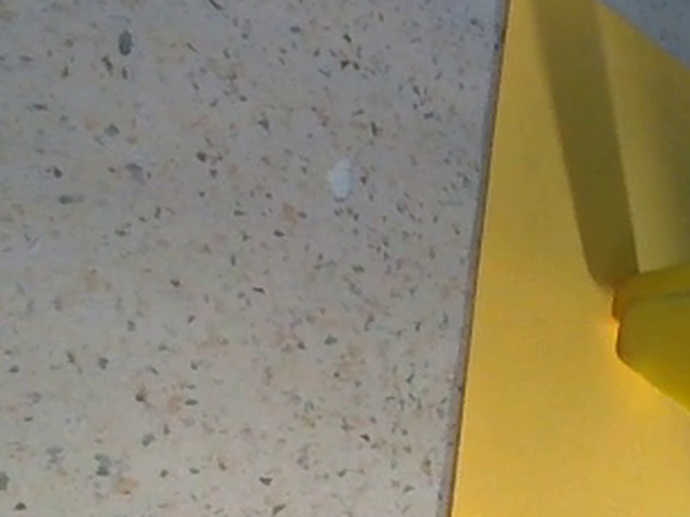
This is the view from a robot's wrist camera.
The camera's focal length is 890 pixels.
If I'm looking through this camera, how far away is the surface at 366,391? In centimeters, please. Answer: Roughly 22.8cm from the viewpoint.
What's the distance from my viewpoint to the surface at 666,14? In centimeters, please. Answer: About 34.3cm from the camera.
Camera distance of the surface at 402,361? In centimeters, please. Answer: The camera is 23.6cm from the surface at 402,361.
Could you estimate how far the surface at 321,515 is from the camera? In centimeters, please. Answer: Approximately 21.5cm.
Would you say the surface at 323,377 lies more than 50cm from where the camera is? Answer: no
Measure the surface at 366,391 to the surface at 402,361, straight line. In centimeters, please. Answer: It's about 1.4cm.
